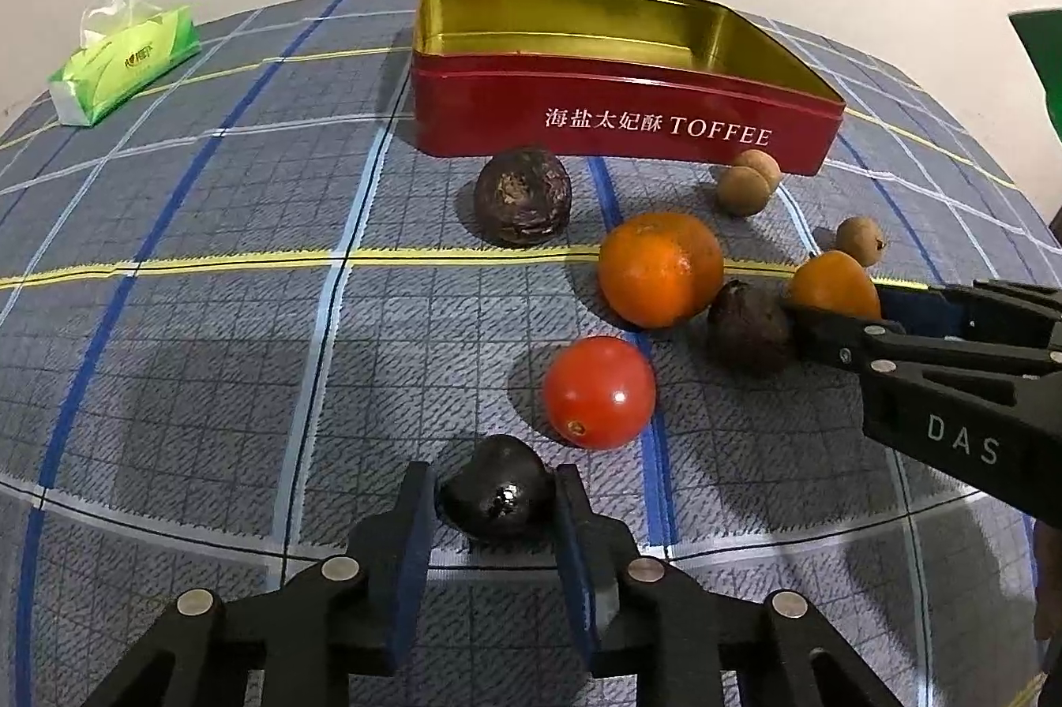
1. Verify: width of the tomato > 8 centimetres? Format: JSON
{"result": false}
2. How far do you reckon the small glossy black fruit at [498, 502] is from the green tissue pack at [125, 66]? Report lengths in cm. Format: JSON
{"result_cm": 44.8}
